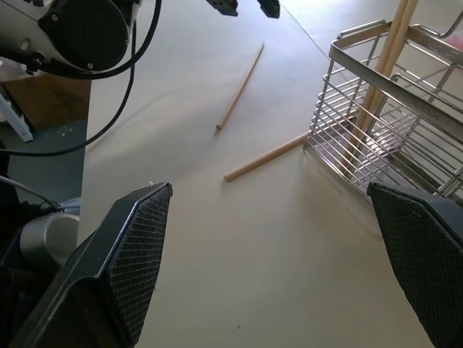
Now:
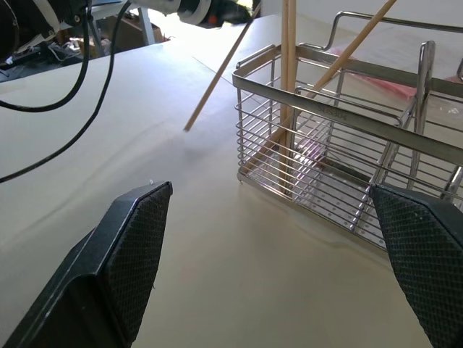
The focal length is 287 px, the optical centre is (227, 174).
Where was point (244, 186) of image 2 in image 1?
[307, 157]
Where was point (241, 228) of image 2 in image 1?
[293, 194]
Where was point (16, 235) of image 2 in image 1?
[101, 145]
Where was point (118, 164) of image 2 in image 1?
[195, 105]
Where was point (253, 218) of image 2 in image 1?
[307, 189]
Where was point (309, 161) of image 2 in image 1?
[380, 150]
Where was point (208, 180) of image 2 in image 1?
[274, 141]
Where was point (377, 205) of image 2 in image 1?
on the gripper
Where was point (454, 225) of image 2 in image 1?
on the gripper
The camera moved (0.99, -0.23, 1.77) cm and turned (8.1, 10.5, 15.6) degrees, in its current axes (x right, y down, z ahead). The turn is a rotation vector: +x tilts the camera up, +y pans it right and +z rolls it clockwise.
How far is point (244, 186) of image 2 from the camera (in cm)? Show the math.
Match in image 1: (307, 157)
Lens distortion: small
Without the rotation = (307, 157) rotated by (-8.1, -10.5, -15.6) degrees = (251, 184)
Shift in x = 251 − 244 = 7 px, too small to triangulate
Depth by eye ≈ 34.9 cm
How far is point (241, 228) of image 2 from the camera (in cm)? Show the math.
Match in image 1: (293, 194)
Lens distortion: small
Without the rotation = (293, 194) rotated by (-8.1, -10.5, -15.6) degrees = (249, 223)
Shift in x = 249 − 241 = 8 px, too small to triangulate
Depth by eye ≈ 30.4 cm
